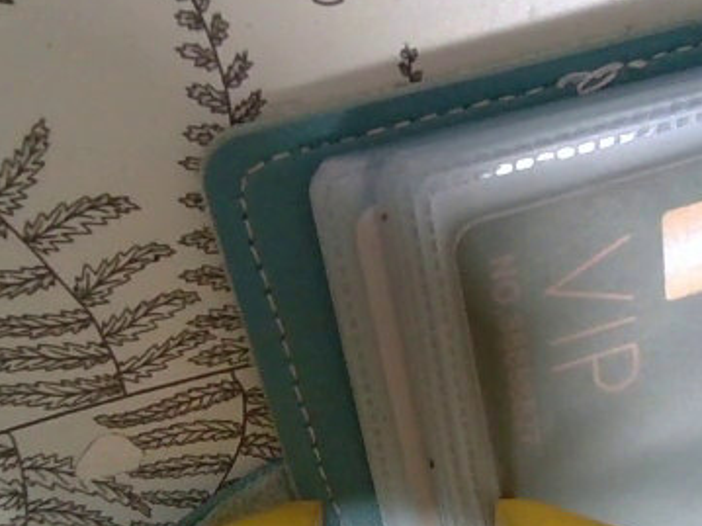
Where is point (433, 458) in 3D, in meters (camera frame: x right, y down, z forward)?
(0.010, 0.023, 0.089)

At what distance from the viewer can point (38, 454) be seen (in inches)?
3.48

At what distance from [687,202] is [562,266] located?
0.02 m

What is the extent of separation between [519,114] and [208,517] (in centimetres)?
6.1

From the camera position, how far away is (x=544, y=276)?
81 mm

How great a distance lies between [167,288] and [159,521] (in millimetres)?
31

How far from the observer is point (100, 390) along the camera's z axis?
8.7 cm

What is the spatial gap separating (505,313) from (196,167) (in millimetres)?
36

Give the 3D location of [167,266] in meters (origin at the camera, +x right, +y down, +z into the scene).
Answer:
(-0.020, 0.000, 0.083)

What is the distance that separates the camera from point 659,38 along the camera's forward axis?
0.273ft

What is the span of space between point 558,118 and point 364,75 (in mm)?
21

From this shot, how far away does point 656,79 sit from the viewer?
0.08 m

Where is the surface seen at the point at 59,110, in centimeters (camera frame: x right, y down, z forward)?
(-2.8, -1.5, 7.5)

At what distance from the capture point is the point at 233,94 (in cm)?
7.8

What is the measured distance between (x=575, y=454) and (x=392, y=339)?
28mm

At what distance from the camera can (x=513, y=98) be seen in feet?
0.27

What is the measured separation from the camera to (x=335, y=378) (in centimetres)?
8.6

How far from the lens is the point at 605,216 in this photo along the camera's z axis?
3.17 inches
